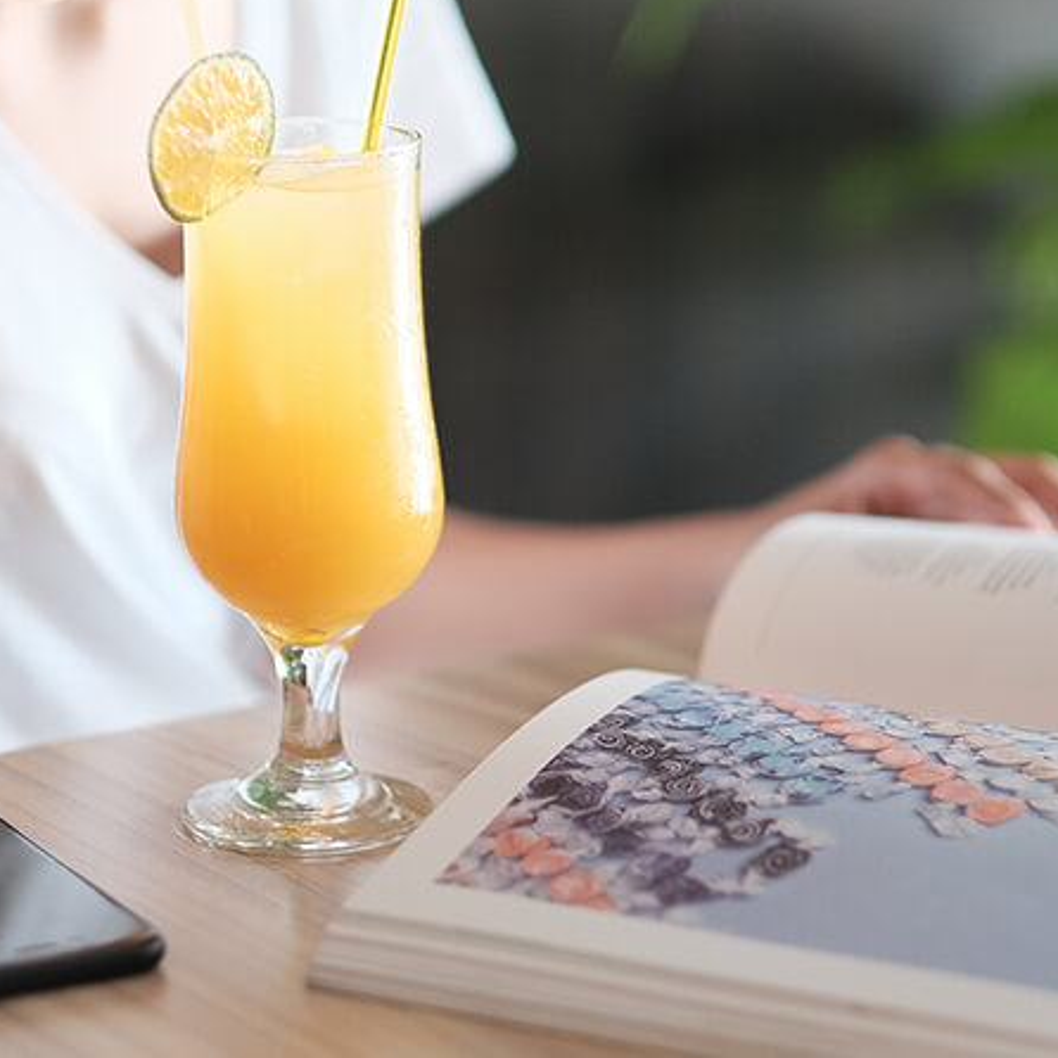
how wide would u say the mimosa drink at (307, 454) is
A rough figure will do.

7 cm

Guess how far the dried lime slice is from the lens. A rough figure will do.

90 cm

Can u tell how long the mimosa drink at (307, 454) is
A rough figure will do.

20 cm

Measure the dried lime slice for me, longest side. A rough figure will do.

5 cm

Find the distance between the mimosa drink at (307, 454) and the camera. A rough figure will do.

91 cm

